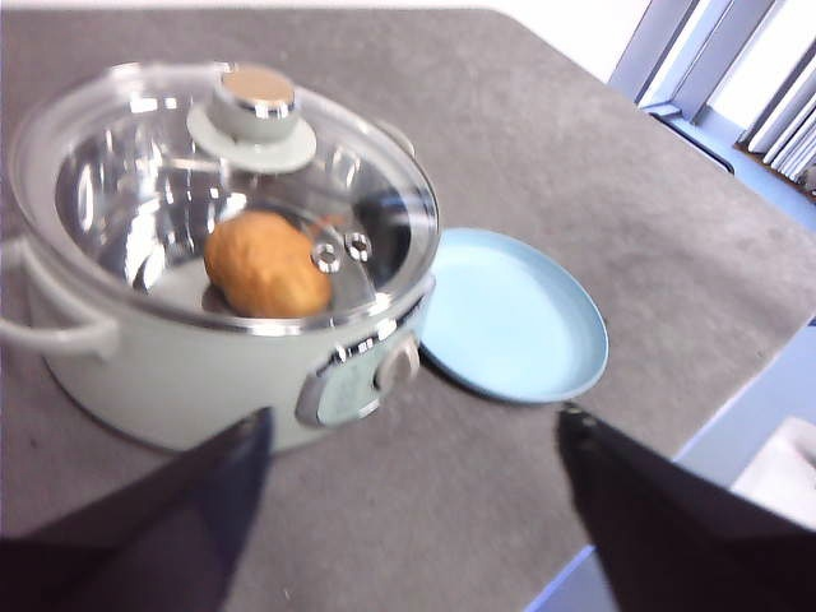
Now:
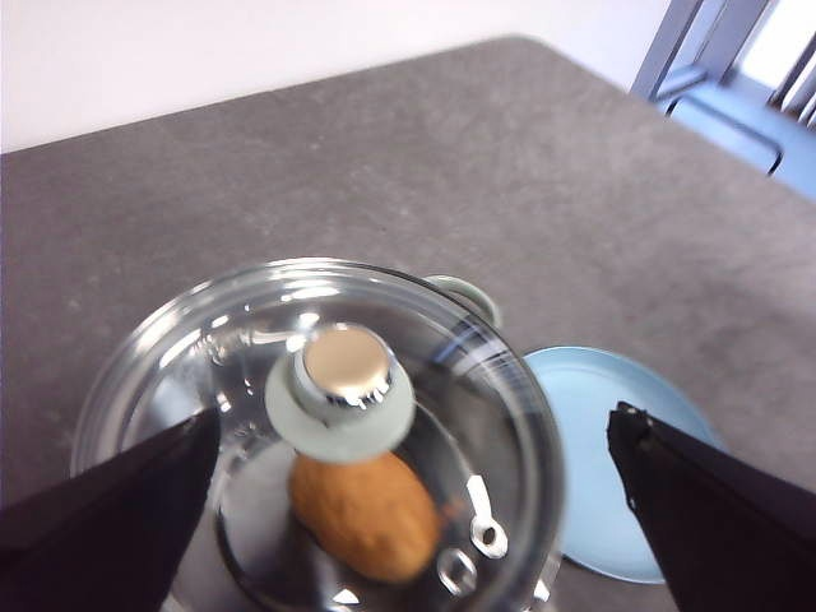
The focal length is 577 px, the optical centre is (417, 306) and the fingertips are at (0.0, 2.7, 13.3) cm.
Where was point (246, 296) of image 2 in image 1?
[191, 91]
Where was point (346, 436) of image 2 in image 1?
[250, 153]
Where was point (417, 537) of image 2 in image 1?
[309, 283]
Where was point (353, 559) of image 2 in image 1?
[252, 296]
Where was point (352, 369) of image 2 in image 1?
[263, 92]
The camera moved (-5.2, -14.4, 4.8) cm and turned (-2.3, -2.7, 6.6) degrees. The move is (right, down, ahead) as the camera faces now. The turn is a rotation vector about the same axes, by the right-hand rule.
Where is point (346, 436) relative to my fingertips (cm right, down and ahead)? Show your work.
Same point in image 1: (250, 153)
Lens distortion: small
Corrected for the turn = (250, 153) rotated by (2.3, 2.7, -6.6) degrees = (260, 149)
Disparity in y = 149 - 436 = -287 px
Pixels from centre = 149 - 306 = -157 px
Depth = (focal length × move down - pixels from centre × move ahead) / disparity = (577 × (-14.4) - (-157) × 4.8) / (-287) = (-8308.8 - (-753.6)) / (-287) = -7555.2 / (-287) = 26.3 cm
Right of the camera = (x - centre x) × depth / focal length = (346 - 417) × 26.3 / 577 = -3.2 cm
Down from the camera = (y - centre y) × depth / focal length = (436 - 306) × 26.3 / 577 = 5.9 cm
From the fingertips = (right, down, depth) - fingertips = (-3.2, 5.9, 26.3) - (0.0, 2.7, 13.3) = (-3.2, 3.2, 13.0) cm
Between the fingers? no
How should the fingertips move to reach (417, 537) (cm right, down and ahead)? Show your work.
Same point in image 1: (309, 283)
Lens distortion: small
Corrected for the turn = (309, 283) rotated by (2.3, 2.7, -6.6) degrees = (333, 271)
Disparity in y = 271 - 537 = -266 px
Pixels from centre = 271 - 306 = -35 px
Depth = (focal length × move down - pixels from centre × move ahead) / disparity = (577 × (-14.4) - (-35) × 4.8) / (-266) = (-8308.8 - (-168)) / (-266) = -8140.8 / (-266) = 30.6 cm
Right of the camera = (x - centre x) × depth / focal length = (417 - 417) × 30.6 / 577 = 0.0 cm
Down from the camera = (y - centre y) × depth / focal length = (537 - 306) × 30.6 / 577 = 12.3 cm
From the fingertips = (right, down, depth) - fingertips = (0.0, 12.3, 30.6) - (0.0, 2.7, 13.3) = (0.0, 9.6, 17.3) cm
Between the fingers? no
